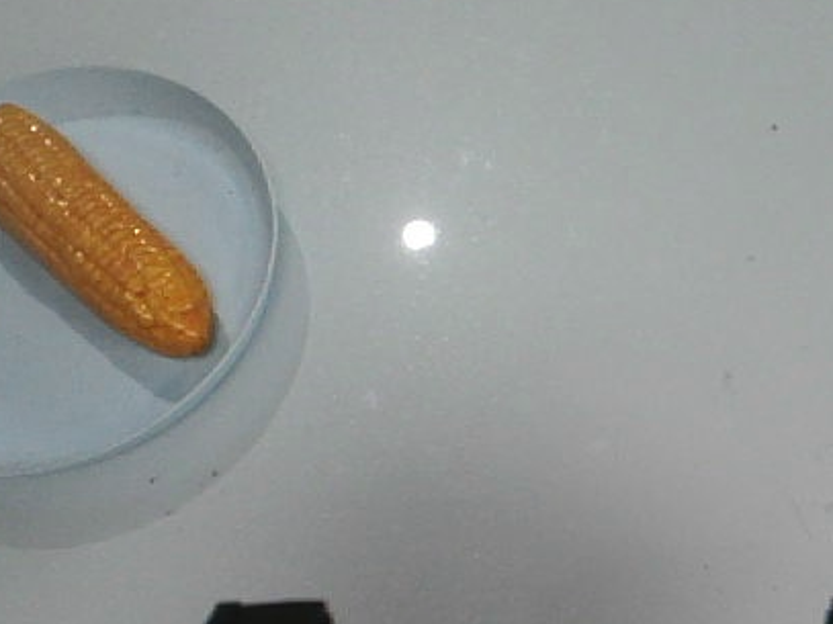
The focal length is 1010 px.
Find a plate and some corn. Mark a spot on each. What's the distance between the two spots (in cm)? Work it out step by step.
Plate: pixel (23, 387), depth ≈ 40.2 cm
Corn: pixel (19, 170), depth ≈ 38.7 cm
Gap in the image plane ≈ 8.3 cm
Depth gap = 40.2 − 38.7 = 1.5 cm
Straight-line distance = √(gap in the image plane² + depth gap²) = √(8.3² + 1.5²) = 8.4 cm
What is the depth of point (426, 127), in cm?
43.9
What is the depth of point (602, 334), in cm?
39.8
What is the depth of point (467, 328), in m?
0.40
